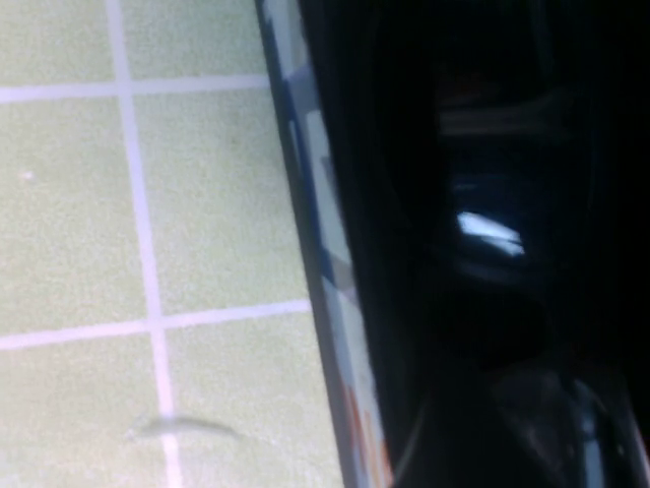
The z-distance from the camera to pixel (163, 123) is 12.3 cm.
The distance separating pixel (163, 123) and pixel (63, 159) is roughly 2.0 cm.
Pixel (47, 265) and pixel (243, 332) are 4.2 cm apart.
From the viewpoint of this photo, pixel (148, 200) is 12.4 cm away.
